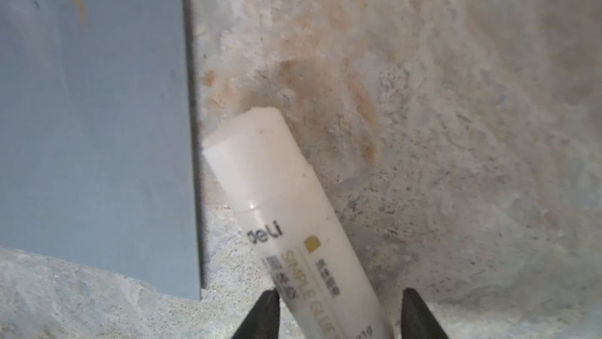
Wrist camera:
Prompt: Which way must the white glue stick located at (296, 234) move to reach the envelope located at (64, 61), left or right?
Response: Left.

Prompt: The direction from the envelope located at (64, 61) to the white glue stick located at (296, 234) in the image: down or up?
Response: Down.

